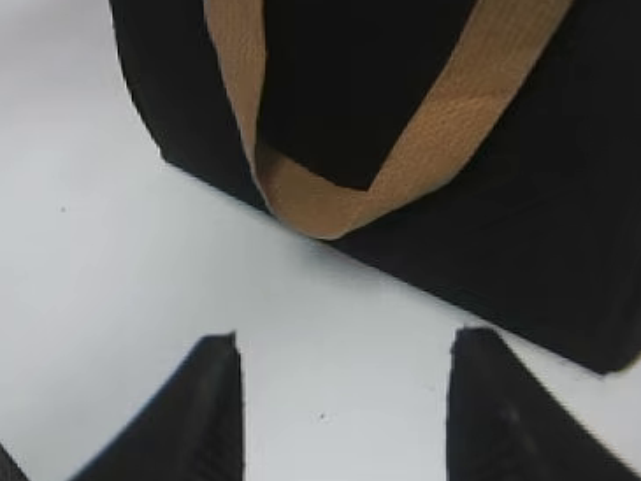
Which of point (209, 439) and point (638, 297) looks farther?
point (638, 297)

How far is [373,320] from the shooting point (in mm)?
357

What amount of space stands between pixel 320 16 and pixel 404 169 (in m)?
0.06

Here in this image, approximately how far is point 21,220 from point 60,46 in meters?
0.11

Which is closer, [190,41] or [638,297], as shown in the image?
[638,297]

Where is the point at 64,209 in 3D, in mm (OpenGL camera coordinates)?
(-121, 15, -412)

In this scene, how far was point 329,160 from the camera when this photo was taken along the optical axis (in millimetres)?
338

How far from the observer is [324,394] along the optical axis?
344mm

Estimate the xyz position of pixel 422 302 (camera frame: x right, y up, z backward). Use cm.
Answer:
(4.3, -2.6, -35.8)

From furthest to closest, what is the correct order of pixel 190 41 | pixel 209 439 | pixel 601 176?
1. pixel 190 41
2. pixel 601 176
3. pixel 209 439

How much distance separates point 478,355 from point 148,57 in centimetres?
29.7

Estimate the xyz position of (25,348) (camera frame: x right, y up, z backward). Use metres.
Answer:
(-0.126, -0.046, -0.378)

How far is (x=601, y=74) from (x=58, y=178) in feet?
0.89

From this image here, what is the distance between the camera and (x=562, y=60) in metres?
0.25

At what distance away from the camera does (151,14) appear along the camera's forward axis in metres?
0.35

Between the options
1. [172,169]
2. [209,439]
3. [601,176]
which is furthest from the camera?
[172,169]

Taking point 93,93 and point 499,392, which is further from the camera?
point 93,93

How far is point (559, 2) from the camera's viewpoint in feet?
0.81

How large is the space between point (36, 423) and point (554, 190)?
0.746 feet

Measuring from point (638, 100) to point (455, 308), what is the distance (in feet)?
0.44

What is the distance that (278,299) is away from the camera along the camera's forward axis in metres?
0.37

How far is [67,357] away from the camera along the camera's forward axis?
37.3cm

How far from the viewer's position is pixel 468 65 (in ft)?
0.90
